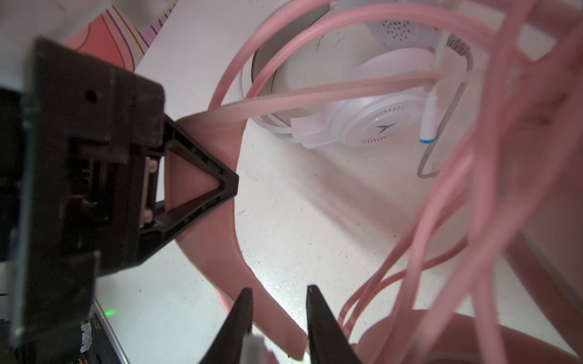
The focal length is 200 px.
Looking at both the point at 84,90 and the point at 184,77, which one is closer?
the point at 84,90

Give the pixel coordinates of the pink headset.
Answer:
(214,252)

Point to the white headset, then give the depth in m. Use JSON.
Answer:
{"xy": [375, 126], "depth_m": 0.177}

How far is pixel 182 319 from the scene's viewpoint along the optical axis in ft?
0.90

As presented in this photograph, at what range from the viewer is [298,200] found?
25.1 centimetres

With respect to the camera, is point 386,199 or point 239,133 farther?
point 386,199

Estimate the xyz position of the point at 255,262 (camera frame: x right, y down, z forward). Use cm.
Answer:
(-3.0, 9.6, 25.5)

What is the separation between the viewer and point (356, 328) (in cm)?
20.9

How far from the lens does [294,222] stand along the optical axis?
0.25m

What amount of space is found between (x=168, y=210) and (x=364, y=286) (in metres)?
0.20

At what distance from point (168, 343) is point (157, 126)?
324 mm

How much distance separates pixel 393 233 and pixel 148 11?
0.814 feet

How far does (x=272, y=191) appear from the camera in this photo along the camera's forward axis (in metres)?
0.26

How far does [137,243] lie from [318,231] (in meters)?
0.19

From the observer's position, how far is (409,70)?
141 mm

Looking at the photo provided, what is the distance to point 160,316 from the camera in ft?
0.94

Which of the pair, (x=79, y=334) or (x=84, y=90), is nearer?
(x=84, y=90)

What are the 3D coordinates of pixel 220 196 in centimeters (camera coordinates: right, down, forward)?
(-3.9, 1.0, 13.6)

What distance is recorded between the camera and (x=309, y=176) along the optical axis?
25.1 centimetres
